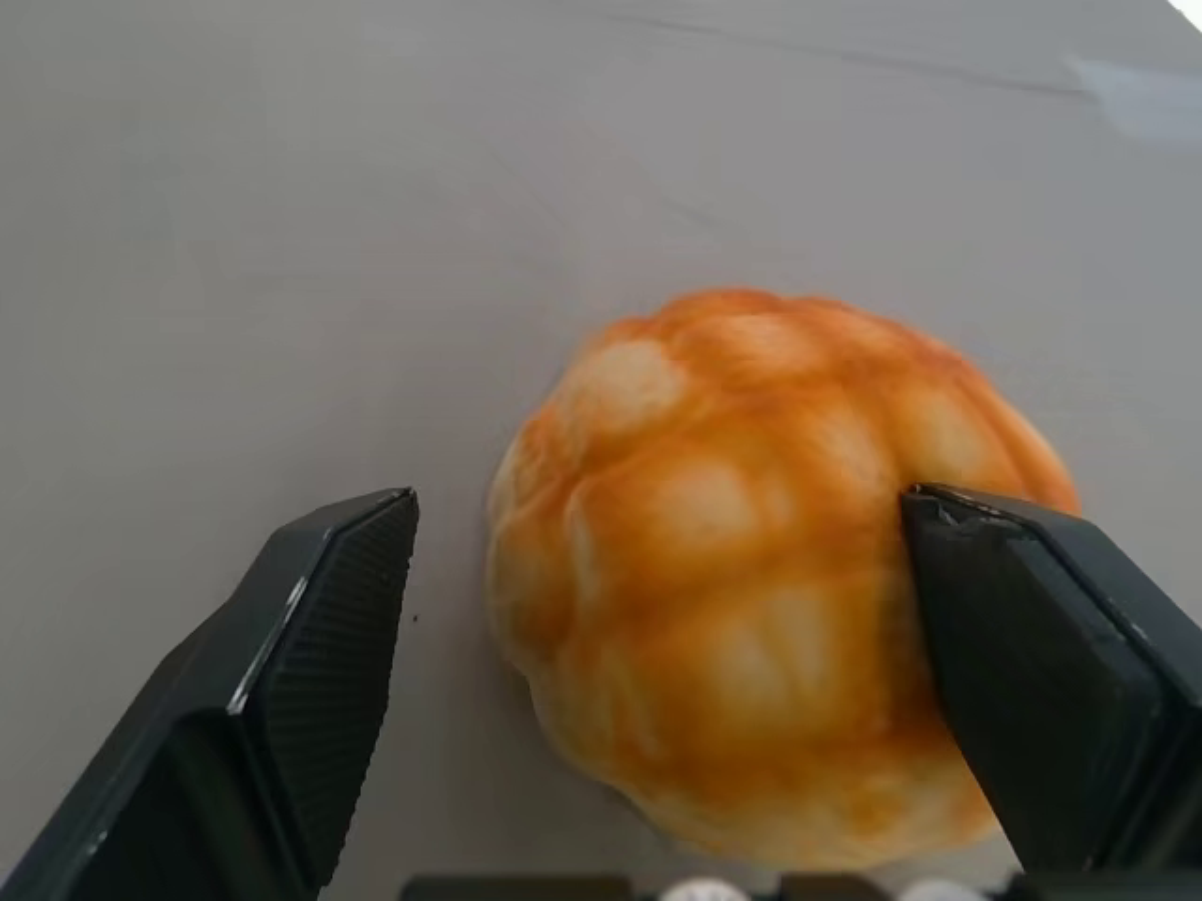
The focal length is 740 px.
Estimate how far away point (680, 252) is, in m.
0.181
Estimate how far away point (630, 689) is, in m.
0.082
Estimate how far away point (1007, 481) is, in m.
0.093
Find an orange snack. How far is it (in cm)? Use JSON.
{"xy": [770, 648], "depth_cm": 7.9}
